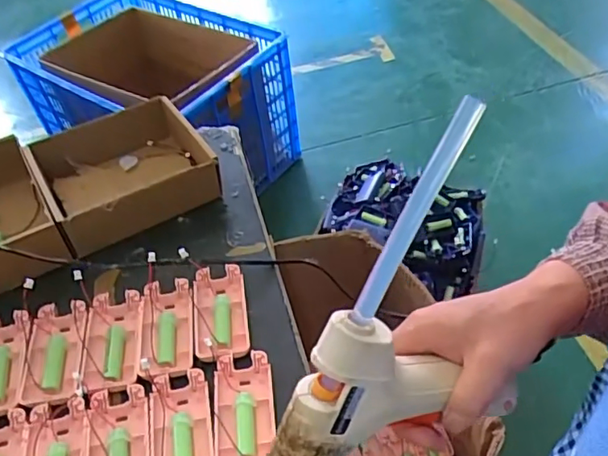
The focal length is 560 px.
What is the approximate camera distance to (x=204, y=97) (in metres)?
1.33

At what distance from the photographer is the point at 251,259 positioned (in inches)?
21.16

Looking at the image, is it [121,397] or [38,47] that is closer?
[121,397]

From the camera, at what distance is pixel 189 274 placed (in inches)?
20.14

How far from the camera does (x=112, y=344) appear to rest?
1.528ft

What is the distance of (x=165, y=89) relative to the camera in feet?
5.96

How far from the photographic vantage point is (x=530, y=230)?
1571 millimetres

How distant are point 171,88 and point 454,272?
118.1cm

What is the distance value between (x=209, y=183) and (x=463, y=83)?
70.04 inches

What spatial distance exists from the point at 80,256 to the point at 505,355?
0.41m

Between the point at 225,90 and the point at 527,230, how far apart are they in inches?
36.05

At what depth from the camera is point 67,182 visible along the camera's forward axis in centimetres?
61.6

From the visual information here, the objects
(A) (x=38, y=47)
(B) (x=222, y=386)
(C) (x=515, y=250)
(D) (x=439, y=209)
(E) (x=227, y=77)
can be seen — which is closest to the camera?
(B) (x=222, y=386)

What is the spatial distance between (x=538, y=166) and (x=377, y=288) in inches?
62.77

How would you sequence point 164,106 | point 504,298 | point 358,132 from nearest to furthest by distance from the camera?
point 504,298
point 164,106
point 358,132

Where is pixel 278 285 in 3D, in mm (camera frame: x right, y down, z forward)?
(-25, 55, 532)

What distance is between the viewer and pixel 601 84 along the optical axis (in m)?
2.06

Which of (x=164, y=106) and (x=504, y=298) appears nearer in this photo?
(x=504, y=298)

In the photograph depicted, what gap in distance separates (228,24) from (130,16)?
26.5 centimetres

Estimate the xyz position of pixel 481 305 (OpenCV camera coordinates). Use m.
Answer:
(0.107, 0.047, 0.332)

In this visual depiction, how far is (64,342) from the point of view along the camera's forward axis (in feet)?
1.54

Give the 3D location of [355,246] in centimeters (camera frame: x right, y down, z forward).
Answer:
(7.1, 2.6, 76.9)
